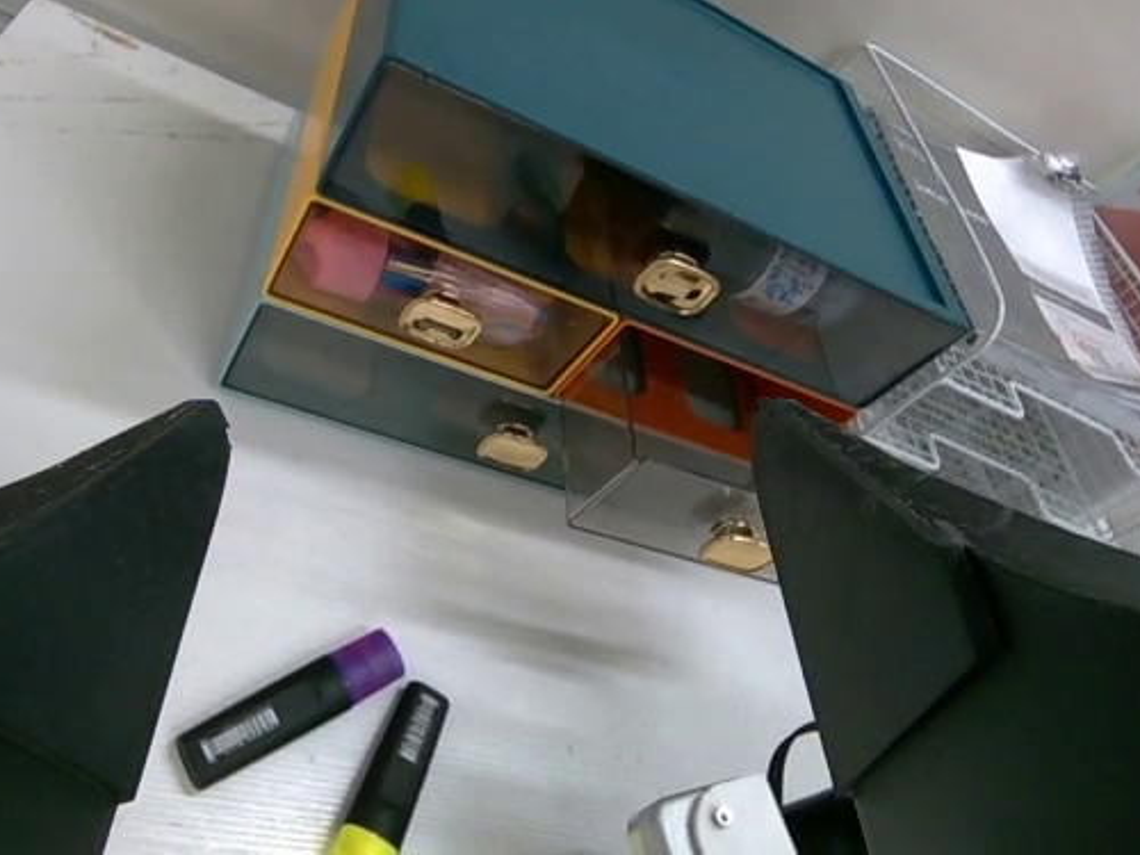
On screen, is the gold handle @ (671, 283) positioned down or up compared with the purple-capped black marker @ (274, 717)?
Options: down | up
-> up
Is a gripper opening of 1 cm too small to fit around the purple-capped black marker @ (274, 717)?
Options: No | Yes
-> Yes
In this image, would the gold handle @ (671, 283) be right or left of the purple-capped black marker @ (274, 717)?
Options: right | left
-> right
